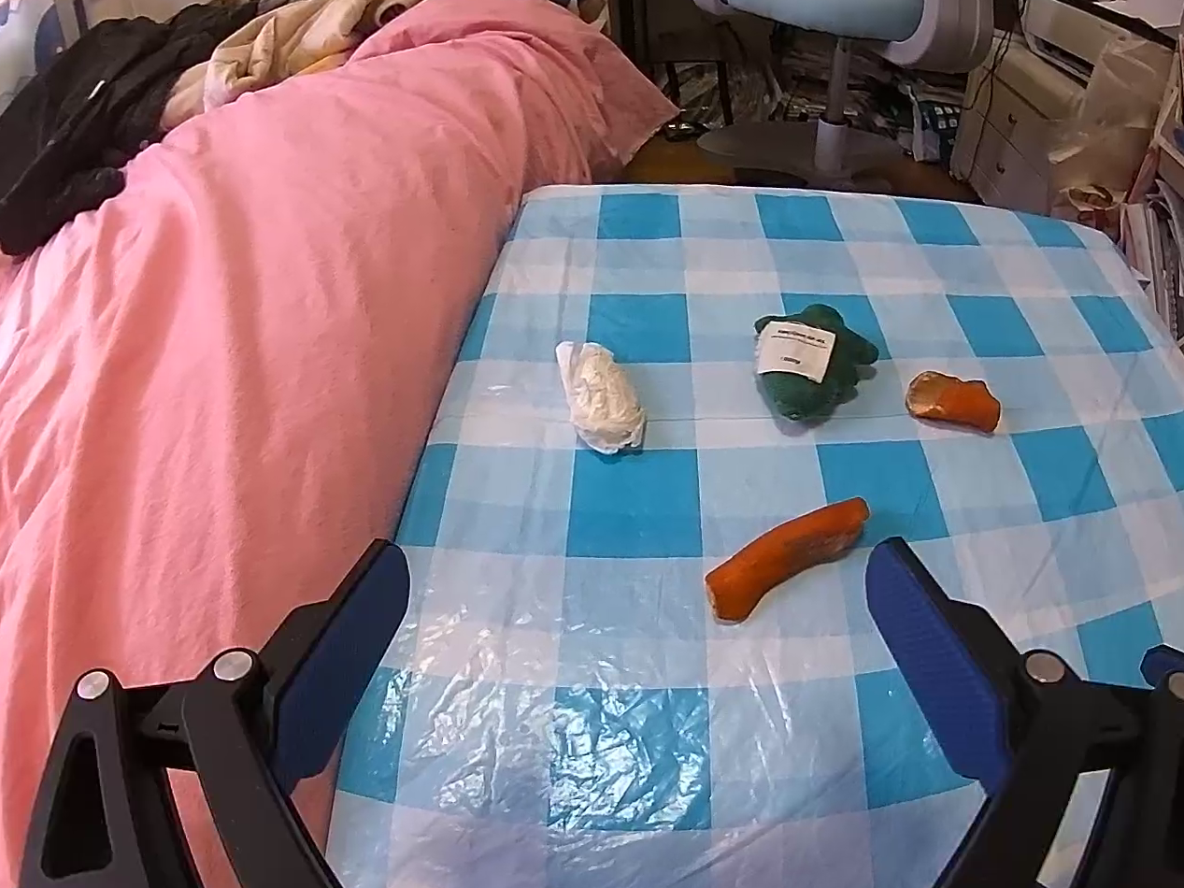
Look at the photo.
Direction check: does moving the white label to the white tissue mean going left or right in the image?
left
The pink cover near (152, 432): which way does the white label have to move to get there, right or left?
left
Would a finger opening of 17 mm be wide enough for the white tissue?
No.
